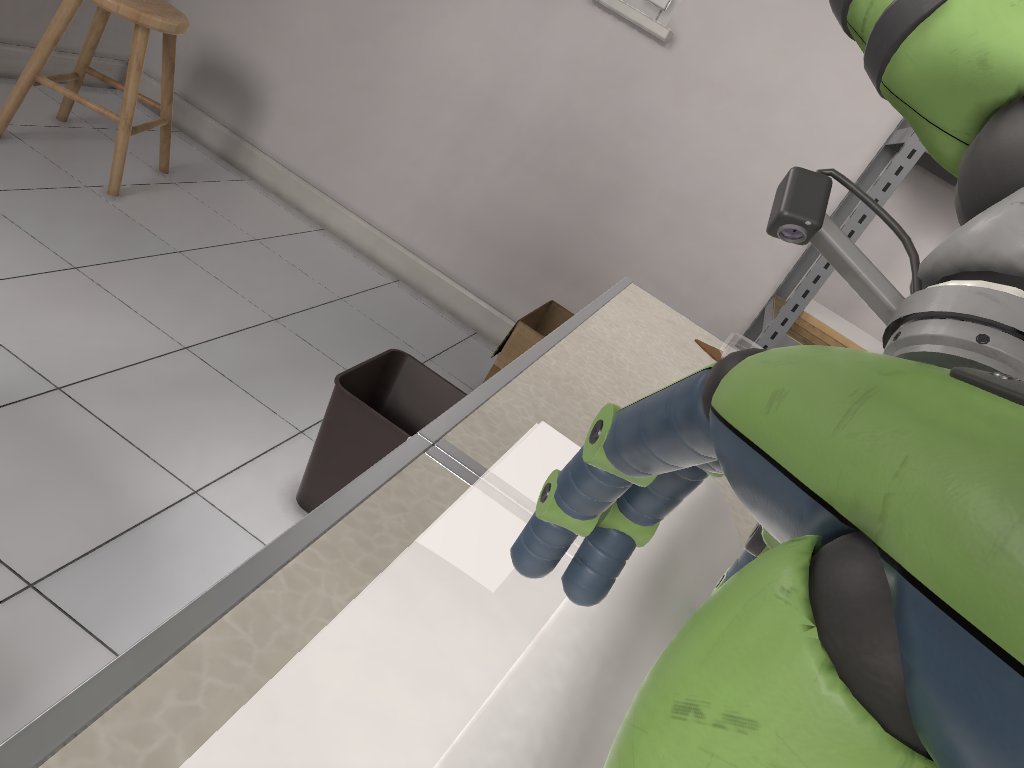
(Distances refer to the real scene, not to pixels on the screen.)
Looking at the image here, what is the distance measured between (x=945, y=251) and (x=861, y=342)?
168.3 centimetres

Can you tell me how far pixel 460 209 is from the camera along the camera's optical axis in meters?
2.380

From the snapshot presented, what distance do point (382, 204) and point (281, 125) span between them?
1.417 ft

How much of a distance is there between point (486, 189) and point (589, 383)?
1.839 metres

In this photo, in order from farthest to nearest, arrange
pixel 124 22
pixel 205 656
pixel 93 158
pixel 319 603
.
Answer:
pixel 124 22 > pixel 93 158 > pixel 319 603 > pixel 205 656

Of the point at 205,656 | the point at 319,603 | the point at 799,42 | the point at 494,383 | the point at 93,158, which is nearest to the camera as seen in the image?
the point at 205,656

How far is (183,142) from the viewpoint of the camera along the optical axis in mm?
2544

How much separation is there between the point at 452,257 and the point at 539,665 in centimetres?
224.0

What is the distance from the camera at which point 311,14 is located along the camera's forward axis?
2367 mm

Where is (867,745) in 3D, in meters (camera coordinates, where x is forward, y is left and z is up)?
(0.070, -0.032, -0.033)

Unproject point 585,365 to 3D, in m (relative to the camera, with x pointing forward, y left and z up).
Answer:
(0.629, -0.060, 0.015)

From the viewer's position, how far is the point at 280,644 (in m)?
0.261

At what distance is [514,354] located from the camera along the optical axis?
6.476ft

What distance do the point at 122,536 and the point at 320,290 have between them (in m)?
1.119

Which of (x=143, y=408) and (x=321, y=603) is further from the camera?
(x=143, y=408)

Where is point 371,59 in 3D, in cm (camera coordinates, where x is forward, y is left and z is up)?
(234.3, 43.0, 99.2)

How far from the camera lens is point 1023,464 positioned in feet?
0.217

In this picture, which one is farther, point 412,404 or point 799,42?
point 799,42

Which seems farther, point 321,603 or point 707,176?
point 707,176

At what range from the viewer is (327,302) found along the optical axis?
6.918ft

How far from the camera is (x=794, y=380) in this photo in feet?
0.336

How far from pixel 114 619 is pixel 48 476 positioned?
0.922ft

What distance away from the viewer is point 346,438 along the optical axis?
1.287 metres
